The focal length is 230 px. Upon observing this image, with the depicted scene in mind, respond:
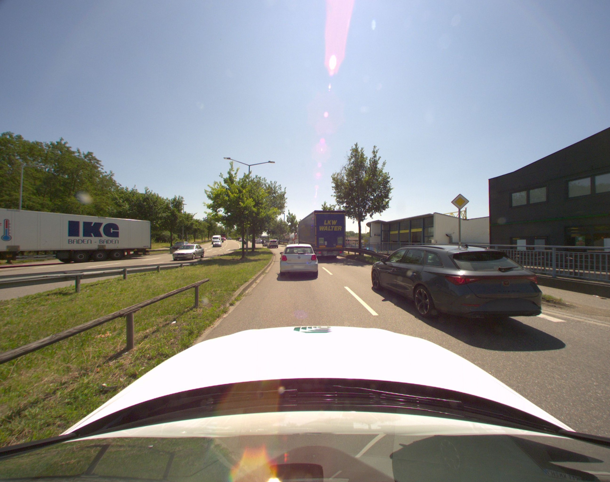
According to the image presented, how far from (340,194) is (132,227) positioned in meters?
21.0

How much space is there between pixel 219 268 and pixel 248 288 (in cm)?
545

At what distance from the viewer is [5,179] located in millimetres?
24302

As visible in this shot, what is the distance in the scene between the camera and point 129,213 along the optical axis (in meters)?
25.5

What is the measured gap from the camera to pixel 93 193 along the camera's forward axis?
1248 inches

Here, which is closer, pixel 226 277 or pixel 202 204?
pixel 226 277

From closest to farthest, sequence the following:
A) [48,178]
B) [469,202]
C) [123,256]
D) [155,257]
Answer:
[469,202], [123,256], [155,257], [48,178]

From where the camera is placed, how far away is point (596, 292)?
6.41 meters

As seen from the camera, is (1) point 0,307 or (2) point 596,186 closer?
(1) point 0,307

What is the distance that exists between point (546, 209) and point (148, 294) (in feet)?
74.8

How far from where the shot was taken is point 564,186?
14523mm

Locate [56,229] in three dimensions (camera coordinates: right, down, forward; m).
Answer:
(-19.88, -0.78, 17.94)

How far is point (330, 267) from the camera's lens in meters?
13.4

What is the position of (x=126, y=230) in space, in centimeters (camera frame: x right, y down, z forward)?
(-1805, -89, 2249)

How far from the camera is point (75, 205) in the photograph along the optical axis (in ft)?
92.6

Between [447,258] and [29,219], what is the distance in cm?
2611

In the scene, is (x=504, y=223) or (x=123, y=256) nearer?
(x=504, y=223)

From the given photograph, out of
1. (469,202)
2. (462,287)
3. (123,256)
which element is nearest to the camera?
(462,287)

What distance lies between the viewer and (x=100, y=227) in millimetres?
20589

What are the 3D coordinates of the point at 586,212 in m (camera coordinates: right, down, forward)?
(16.36, -1.58, 13.45)

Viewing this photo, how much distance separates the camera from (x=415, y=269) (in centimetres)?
498

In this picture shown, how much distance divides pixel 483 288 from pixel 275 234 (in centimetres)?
7480

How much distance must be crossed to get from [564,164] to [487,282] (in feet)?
59.4
